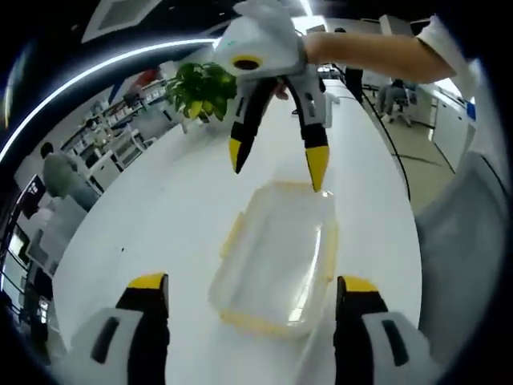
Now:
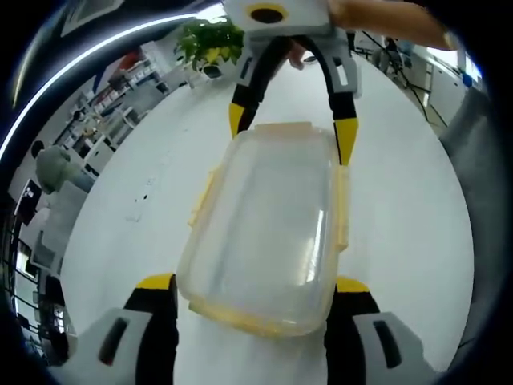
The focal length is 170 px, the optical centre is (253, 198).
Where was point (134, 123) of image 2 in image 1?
[142, 145]
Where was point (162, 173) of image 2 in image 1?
[137, 231]
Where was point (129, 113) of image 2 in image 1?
[137, 134]
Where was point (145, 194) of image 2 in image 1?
[123, 245]
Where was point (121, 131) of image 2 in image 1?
[128, 150]
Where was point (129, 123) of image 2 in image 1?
[137, 143]
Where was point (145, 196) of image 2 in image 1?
[123, 248]
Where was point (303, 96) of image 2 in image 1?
[266, 169]
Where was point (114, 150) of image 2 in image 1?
[120, 169]
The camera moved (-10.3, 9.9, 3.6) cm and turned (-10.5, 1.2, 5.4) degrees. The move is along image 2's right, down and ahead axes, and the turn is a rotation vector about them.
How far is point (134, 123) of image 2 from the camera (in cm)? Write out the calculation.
In image 1: (142, 145)
Lens distortion: too large to triangulate
Depth by eye ≈ 216.6 cm
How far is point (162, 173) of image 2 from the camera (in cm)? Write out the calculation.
In image 1: (137, 231)
Lens distortion: too large to triangulate
Depth by eye ≈ 32.1 cm
